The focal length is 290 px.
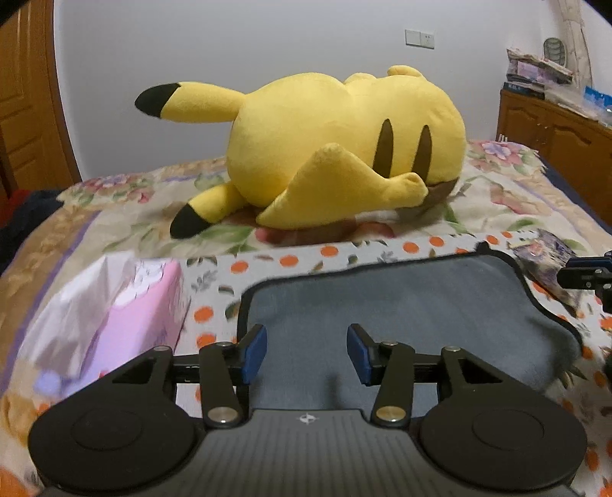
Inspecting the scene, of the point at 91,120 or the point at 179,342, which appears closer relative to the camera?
the point at 179,342

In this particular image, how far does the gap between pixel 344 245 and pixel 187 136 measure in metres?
1.323

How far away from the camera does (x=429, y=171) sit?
38.1 centimetres

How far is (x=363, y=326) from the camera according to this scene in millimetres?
231

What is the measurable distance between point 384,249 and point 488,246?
15.2 centimetres

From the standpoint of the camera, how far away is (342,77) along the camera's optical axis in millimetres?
1195

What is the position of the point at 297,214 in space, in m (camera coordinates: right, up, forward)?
(-0.015, 0.062, 0.351)

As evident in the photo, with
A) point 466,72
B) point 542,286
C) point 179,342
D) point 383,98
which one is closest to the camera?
point 179,342

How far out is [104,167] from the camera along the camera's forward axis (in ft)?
4.185

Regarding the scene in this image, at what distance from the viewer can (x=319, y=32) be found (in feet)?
3.394

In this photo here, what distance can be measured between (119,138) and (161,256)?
1346 millimetres

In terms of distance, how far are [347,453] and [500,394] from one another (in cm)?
4.6

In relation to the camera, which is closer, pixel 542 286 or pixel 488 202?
pixel 542 286

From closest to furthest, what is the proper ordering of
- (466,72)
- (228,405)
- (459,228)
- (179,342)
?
(228,405) < (179,342) < (459,228) < (466,72)

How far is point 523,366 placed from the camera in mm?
169

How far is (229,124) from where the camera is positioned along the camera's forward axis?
50.56 inches

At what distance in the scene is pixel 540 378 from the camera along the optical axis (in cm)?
15.9

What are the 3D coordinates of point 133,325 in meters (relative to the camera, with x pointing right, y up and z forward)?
(-0.130, -0.045, 0.178)

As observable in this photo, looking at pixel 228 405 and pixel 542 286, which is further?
pixel 542 286

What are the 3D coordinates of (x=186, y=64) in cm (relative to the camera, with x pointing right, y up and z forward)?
(-60.3, 97.8, 104.1)

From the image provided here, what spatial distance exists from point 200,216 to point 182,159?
3.841 ft

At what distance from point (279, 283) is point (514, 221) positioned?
0.435 metres

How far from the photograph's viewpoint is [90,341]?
5.72 inches
